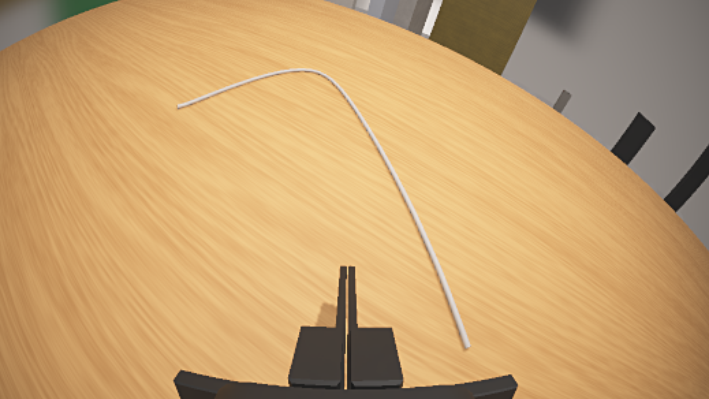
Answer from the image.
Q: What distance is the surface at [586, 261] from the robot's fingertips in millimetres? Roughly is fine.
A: 262
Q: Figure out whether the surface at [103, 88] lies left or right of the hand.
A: left
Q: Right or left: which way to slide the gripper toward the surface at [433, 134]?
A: right
